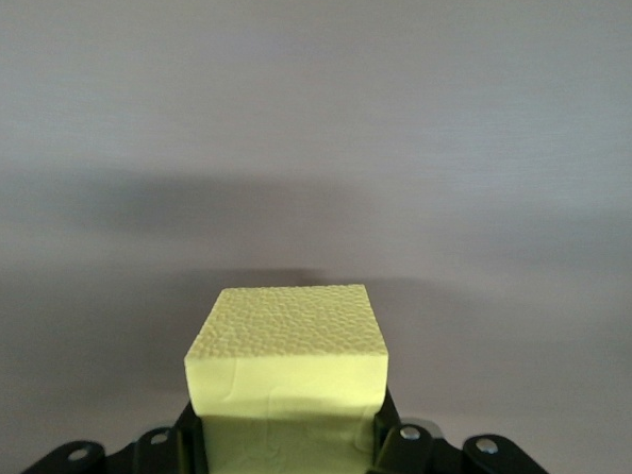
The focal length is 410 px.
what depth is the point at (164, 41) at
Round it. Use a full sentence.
In camera coordinates, the point at (164, 41) has a depth of 8 inches.
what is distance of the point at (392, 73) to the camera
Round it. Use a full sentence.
The point at (392, 73) is at a depth of 8 inches.
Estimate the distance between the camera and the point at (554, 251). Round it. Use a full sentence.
From the lens, the point at (554, 251) is about 9 inches away.
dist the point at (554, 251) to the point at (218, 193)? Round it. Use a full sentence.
The real-world distance between the point at (554, 251) and the point at (218, 193) is approximately 7 inches.
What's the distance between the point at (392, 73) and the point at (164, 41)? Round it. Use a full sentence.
Measured point to point, the point at (392, 73) and the point at (164, 41) are 5 inches apart.
